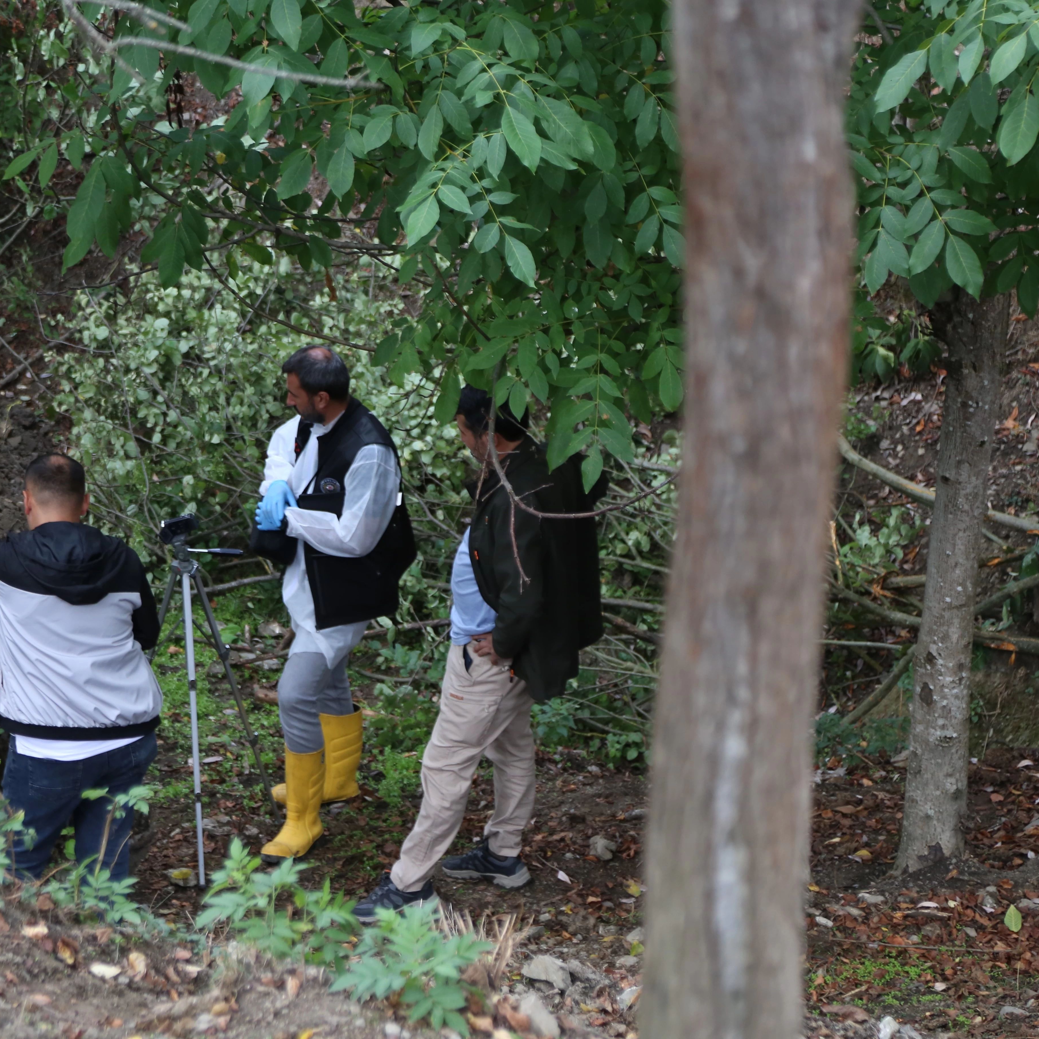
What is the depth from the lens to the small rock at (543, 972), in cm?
791.0
